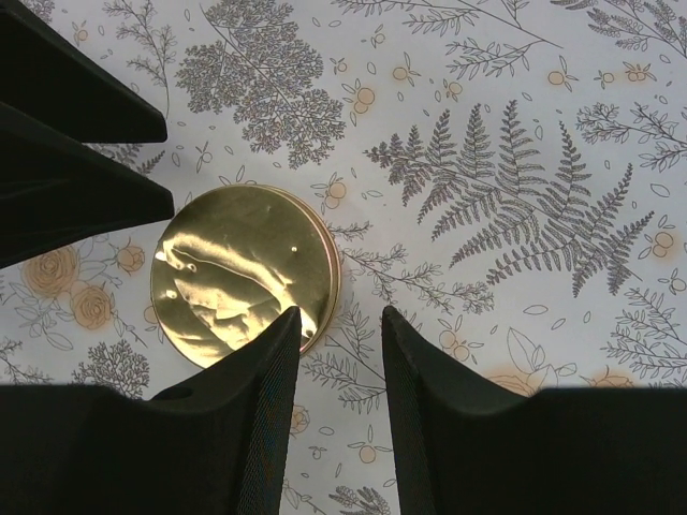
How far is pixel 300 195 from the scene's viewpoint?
0.251 meters

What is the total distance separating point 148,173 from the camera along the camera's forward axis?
10.53 inches

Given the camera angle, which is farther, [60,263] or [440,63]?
[60,263]

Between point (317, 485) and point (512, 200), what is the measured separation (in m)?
0.192

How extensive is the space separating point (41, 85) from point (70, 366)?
0.178 metres

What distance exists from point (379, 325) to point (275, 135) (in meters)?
0.130

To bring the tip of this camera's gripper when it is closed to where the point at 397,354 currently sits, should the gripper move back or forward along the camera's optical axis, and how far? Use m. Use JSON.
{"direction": "back", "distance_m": 0.047}

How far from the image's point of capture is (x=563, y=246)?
0.747 ft

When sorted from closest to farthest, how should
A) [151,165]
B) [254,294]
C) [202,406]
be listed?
[202,406] → [254,294] → [151,165]

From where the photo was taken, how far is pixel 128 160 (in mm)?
270

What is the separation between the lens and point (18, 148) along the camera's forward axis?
117 millimetres

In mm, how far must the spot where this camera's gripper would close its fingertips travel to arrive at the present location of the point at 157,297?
88

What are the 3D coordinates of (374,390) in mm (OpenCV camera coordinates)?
(17, 71, 234)

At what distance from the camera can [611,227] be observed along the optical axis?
0.738 ft

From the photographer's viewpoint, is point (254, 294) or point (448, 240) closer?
point (254, 294)

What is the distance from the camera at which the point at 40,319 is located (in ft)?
0.878

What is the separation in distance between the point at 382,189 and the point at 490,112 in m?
0.076

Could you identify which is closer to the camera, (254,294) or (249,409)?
(249,409)

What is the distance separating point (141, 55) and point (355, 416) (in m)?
0.268

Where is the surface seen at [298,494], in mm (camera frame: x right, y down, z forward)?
(-25, 129, 234)

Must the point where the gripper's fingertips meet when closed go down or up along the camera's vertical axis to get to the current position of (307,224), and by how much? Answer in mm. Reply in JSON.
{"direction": "up", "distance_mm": 35}

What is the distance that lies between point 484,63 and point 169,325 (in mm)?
222

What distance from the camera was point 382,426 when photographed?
0.231m

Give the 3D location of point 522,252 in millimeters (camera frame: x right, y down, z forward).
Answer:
(98, -5, 230)

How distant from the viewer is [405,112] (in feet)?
0.812

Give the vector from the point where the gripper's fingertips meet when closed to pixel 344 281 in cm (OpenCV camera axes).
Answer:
(0.1, -0.8, 9.3)

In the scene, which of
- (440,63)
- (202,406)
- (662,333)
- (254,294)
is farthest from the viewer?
(440,63)
